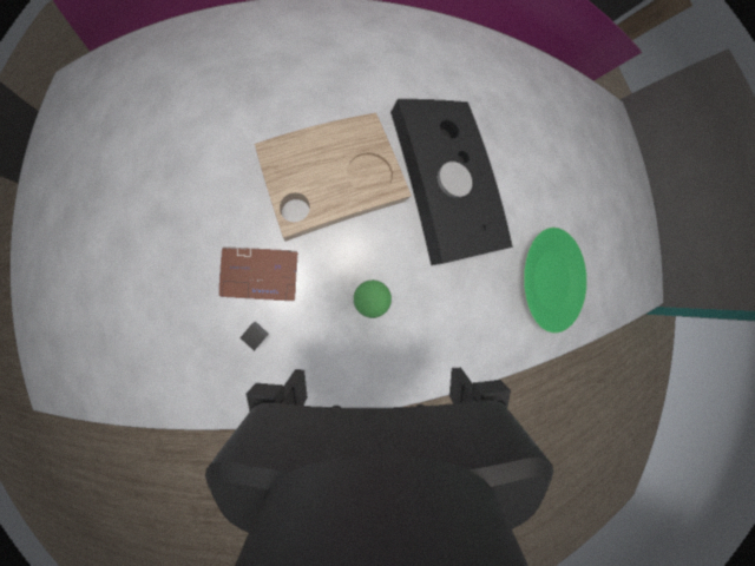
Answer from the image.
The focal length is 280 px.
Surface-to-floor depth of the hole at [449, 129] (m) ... 0.023
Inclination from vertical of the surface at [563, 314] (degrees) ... 67
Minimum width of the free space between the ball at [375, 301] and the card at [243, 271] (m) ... 0.061
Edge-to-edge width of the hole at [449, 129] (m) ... 0.027
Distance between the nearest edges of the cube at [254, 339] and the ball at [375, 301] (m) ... 0.095
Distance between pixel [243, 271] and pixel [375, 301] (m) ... 0.143
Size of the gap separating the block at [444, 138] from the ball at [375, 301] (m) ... 0.063
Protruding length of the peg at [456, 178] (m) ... 0.007
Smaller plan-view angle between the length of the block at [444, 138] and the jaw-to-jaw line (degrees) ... 77
